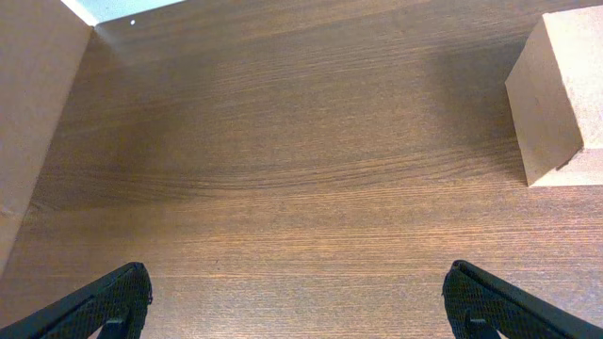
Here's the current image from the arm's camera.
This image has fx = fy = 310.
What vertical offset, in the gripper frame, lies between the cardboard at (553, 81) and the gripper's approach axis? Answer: up: 2.7 cm
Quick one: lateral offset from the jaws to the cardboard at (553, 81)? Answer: right: 21.5 cm
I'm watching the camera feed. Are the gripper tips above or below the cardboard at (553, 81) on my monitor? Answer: below
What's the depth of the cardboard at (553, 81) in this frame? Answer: 25.9 cm
